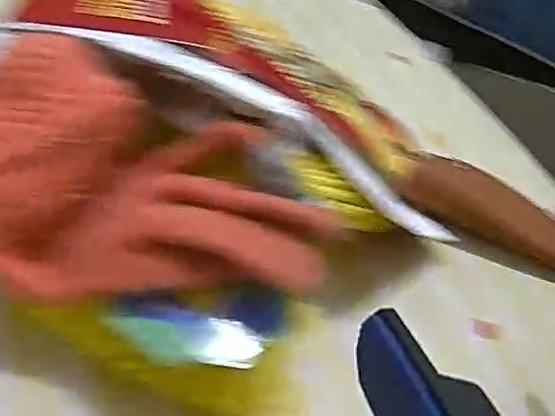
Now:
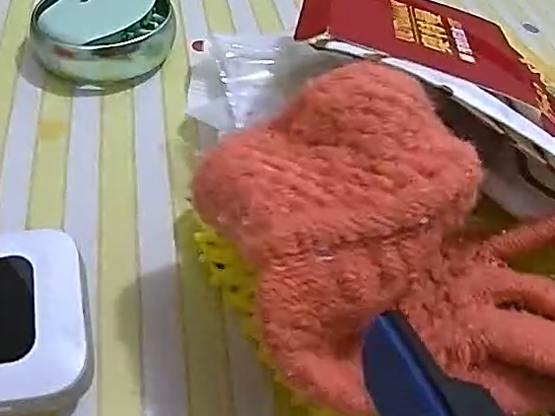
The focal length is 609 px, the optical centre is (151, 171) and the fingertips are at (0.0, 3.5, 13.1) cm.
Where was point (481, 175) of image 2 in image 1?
[141, 104]
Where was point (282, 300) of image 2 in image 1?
out of view
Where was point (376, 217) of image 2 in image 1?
[31, 142]
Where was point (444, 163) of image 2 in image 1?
[95, 96]
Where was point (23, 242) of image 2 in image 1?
out of view
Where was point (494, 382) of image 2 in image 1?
[155, 262]
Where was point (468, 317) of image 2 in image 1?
[135, 214]
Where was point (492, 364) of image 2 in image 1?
[156, 248]
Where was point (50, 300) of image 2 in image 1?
out of view
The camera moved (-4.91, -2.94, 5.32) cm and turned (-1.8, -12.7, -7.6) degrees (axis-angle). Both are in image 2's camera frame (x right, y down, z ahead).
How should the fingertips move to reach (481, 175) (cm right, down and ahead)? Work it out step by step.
In image 1: (141, 104)
Lens distortion: too large to triangulate
Depth by eye ~ 14.4 cm
Right of the camera ~ 8.7 cm
Down from the camera ~ 0.1 cm
From the fingertips = (right, down, depth) - fingertips = (8.7, 0.1, 14.4) - (0.0, 3.5, 13.1) = (8.7, -3.4, 1.3) cm
Between the fingers? no
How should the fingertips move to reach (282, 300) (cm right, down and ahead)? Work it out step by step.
In image 1: out of view, so can't triangulate
Depth by eye ~ 14.1 cm
Right of the camera = (x - centre x) * depth / focal length = (282 - 151) * 14.1 / 609 = 3.0 cm
Down from the camera = (y - centre y) * depth / focal length = (300 - 171) * 14.1 / 609 = 3.0 cm
From the fingertips = (right, down, depth) - fingertips = (3.0, 3.0, 14.1) - (0.0, 3.5, 13.1) = (3.0, -0.5, 1.0) cm
Between the fingers? maybe
